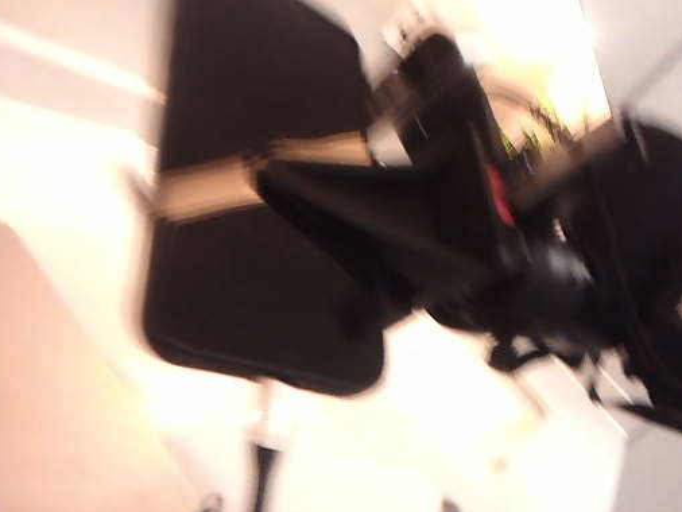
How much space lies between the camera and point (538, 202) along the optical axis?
0.220 m

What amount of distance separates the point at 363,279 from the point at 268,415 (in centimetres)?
6.2

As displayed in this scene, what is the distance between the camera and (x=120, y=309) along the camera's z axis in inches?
16.26

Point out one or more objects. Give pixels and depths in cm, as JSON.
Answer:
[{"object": "phone", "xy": [248, 134], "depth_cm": 20.4}, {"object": "plug", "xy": [270, 422], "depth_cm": 16.8}]

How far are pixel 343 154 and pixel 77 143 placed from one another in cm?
38.7

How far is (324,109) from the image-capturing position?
0.239 meters

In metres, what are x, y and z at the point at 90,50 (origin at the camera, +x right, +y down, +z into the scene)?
(-0.212, -0.175, 0.550)

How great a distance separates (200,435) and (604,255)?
0.825ft

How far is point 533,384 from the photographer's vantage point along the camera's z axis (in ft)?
2.995

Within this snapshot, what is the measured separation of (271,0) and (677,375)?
239mm

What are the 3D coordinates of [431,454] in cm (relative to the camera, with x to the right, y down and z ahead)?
(8.3, 18.2, 54.8)

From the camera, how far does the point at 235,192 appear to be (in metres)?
0.191

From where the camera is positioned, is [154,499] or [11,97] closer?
[154,499]

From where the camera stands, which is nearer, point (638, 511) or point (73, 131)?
point (73, 131)

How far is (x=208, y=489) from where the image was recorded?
1.121 ft

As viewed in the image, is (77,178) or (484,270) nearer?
(484,270)

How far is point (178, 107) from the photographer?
0.618 ft

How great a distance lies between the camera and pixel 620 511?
2110 mm
